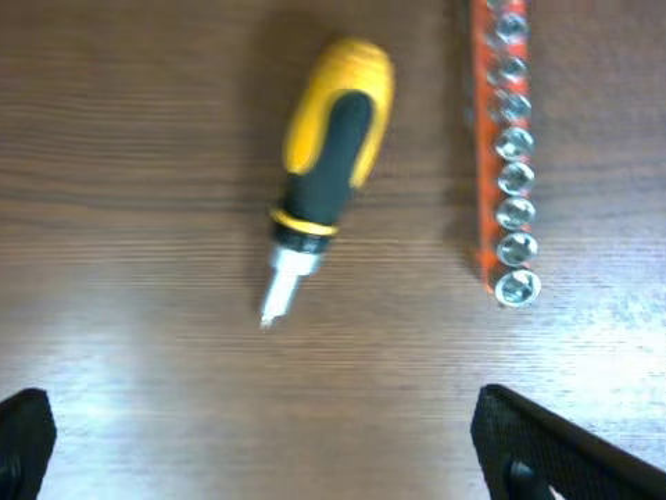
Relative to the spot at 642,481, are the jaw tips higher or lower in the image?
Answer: higher
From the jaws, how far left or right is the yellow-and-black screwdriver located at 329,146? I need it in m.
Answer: right 0.022
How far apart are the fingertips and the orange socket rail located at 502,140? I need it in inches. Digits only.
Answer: 5.1
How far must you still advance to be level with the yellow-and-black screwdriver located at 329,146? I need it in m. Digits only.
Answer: 0.082
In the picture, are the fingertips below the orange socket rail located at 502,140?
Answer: yes
